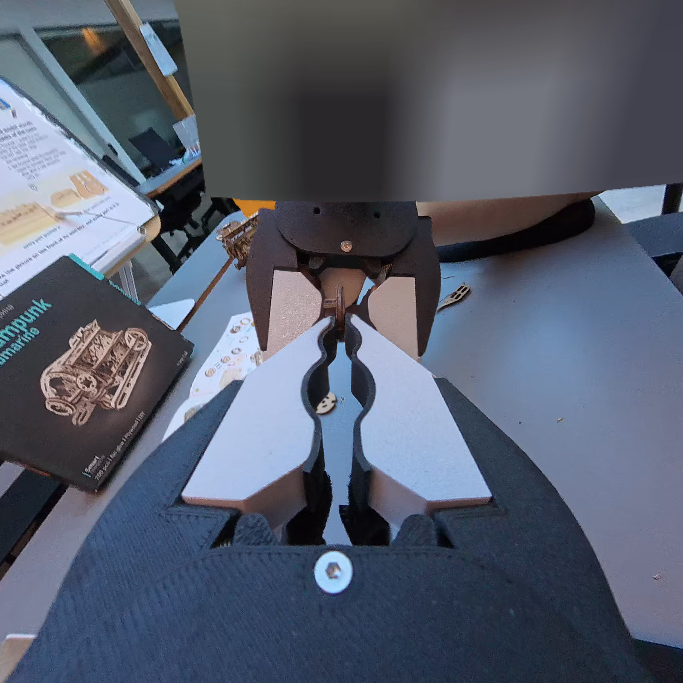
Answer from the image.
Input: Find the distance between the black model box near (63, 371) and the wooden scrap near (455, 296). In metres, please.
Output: 0.404
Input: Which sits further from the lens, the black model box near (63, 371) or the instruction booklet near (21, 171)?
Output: instruction booklet
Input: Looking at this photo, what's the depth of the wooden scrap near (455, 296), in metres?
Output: 0.337
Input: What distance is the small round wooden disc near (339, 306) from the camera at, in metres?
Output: 0.147
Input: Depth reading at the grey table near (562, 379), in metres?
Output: 0.236
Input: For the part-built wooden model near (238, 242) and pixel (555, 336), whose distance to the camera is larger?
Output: part-built wooden model near (238, 242)
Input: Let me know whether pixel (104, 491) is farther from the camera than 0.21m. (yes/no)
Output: Yes.
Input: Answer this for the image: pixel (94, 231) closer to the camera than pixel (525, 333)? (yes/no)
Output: No.
